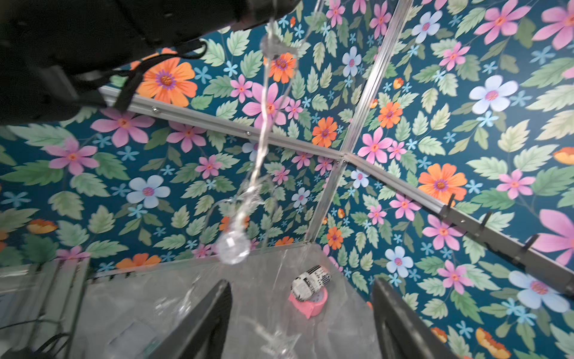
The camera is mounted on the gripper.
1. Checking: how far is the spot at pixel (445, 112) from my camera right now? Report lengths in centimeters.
58.0 cm
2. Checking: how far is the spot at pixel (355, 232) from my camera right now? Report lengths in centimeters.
78.4 cm
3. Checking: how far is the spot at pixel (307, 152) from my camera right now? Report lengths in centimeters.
71.6 cm
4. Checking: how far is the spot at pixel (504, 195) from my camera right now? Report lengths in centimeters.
47.7 cm
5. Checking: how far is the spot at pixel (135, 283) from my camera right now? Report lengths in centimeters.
48.3 cm
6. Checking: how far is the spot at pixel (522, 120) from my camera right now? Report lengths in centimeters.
46.0 cm
